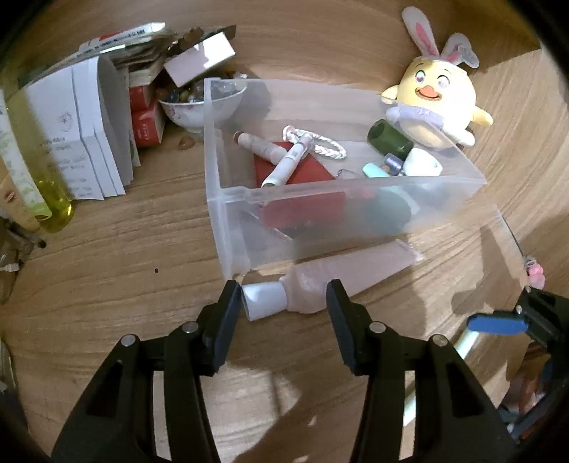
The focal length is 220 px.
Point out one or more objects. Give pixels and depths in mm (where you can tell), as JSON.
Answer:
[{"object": "white cap", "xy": [264, 300], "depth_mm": 119}, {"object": "clear plastic bin", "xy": [228, 221]}, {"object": "yellow-green bottle", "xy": [53, 192]}]

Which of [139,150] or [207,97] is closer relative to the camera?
[207,97]

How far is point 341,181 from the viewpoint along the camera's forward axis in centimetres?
9.5

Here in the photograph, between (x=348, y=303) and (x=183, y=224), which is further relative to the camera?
(x=183, y=224)

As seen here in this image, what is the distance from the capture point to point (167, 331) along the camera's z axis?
0.111 m

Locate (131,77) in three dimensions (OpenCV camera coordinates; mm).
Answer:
(-141, -141, 126)

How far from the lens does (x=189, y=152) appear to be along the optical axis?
21.2 cm

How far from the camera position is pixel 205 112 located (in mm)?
114

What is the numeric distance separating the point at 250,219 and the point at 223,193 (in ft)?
0.060

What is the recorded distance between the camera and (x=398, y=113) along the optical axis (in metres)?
0.246

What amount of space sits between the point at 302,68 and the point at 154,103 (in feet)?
0.753

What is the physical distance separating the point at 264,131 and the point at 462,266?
26.5cm

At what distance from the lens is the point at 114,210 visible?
0.155 meters

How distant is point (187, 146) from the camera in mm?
217

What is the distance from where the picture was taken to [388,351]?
0.062 m

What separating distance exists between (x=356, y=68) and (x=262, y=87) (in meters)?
0.235

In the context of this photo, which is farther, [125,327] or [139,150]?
[139,150]

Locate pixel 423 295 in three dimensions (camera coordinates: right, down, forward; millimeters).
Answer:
(116, 54, 150)
